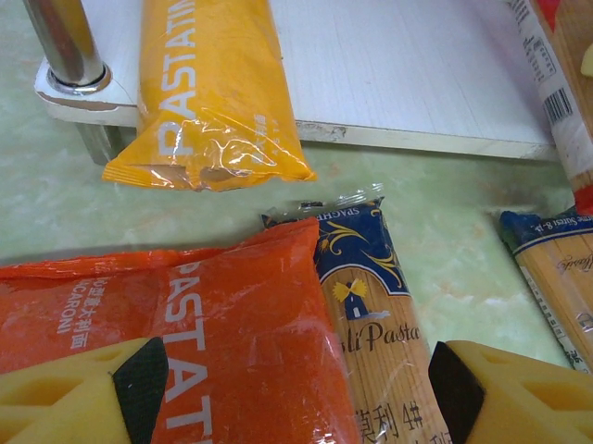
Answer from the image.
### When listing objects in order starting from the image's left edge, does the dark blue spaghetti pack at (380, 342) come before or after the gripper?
after

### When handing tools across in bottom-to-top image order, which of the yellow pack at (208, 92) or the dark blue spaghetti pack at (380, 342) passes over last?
the yellow pack

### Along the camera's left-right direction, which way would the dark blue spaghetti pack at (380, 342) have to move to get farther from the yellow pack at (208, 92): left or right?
right

